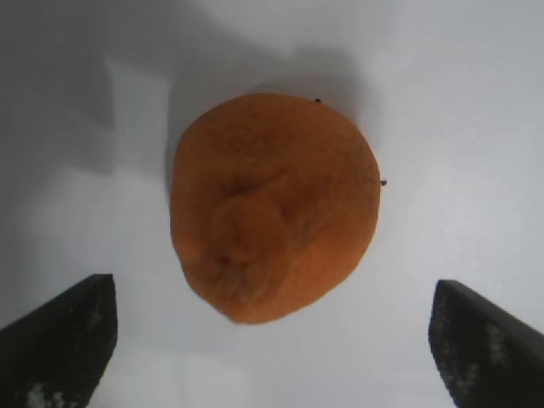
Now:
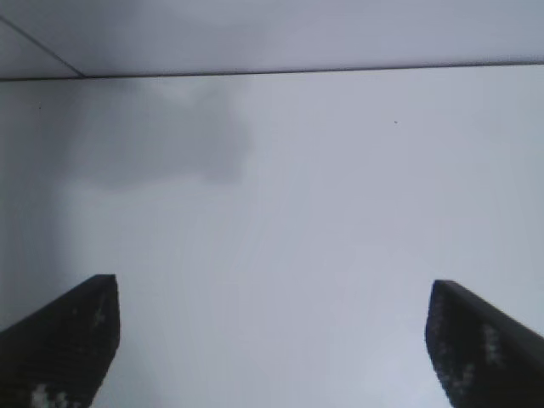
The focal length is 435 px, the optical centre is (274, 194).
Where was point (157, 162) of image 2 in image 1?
out of view
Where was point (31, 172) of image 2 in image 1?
out of view
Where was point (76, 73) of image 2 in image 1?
out of view
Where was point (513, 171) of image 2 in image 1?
out of view
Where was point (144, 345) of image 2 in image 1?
out of view
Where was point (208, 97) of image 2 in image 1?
out of view
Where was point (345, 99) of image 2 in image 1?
out of view
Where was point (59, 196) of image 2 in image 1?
out of view
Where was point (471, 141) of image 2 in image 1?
out of view
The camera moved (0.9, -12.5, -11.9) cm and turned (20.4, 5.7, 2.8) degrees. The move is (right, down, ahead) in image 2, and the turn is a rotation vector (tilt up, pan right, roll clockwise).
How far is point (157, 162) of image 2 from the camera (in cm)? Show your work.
Match in image 1: out of view, so can't triangulate
Estimated depth ≈ 30.8 cm
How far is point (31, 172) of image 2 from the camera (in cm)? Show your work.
Match in image 1: out of view, so can't triangulate
Estimated depth ≈ 31.1 cm
